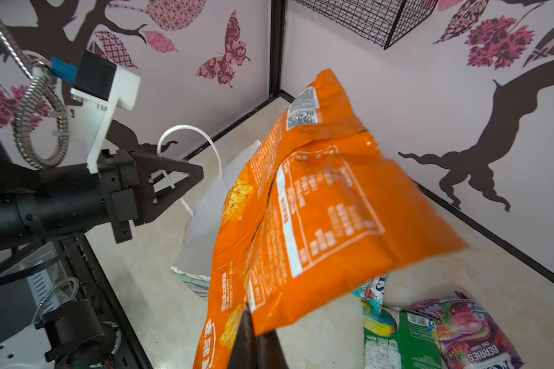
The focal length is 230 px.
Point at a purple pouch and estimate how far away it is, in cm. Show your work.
Pixel: (479, 354)
Edges: (442, 354), (496, 324)
Size in pixels = sqrt((496 - 442)^2 + (354 - 324)^2) = 62 px
Physical size ≈ 11.3 cm
Depth = focal length * physical size / size in pixels = 230 * 11.3 / 62 = 41.9 cm
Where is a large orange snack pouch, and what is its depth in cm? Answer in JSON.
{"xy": [327, 218], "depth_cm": 7.0}
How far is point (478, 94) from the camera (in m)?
0.45
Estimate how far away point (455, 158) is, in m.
0.55
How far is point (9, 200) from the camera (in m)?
0.18
